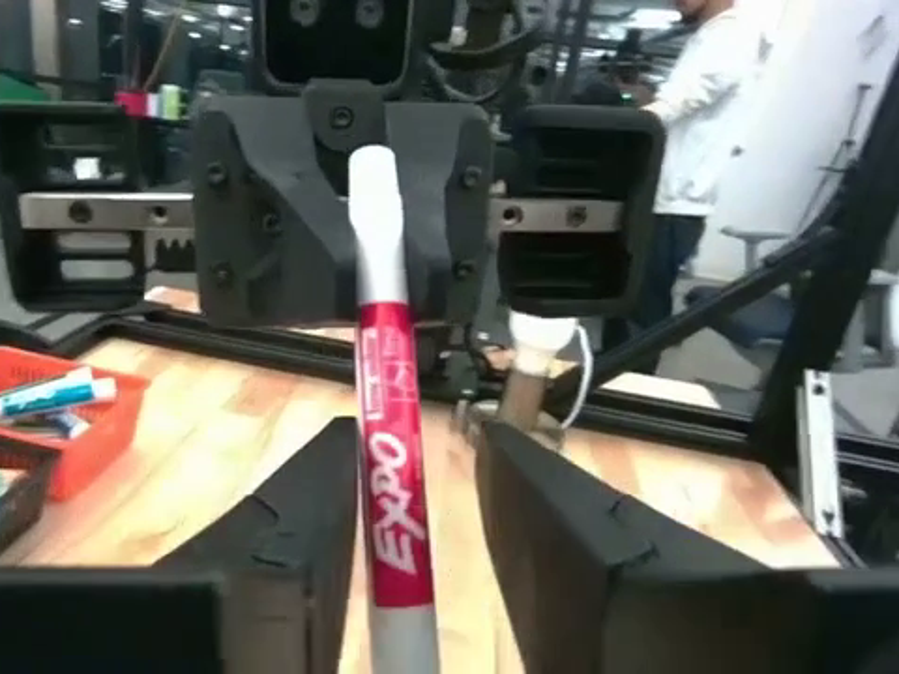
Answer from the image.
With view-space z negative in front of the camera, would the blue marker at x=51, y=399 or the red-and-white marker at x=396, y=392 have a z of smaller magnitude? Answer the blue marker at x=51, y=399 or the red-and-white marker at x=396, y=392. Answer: the red-and-white marker
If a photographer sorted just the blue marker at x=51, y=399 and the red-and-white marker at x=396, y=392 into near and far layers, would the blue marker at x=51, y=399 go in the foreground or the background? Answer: the background
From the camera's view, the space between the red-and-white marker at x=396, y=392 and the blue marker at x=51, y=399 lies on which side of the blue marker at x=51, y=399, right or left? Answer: right
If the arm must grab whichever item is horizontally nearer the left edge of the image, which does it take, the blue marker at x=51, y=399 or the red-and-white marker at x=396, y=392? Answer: the blue marker
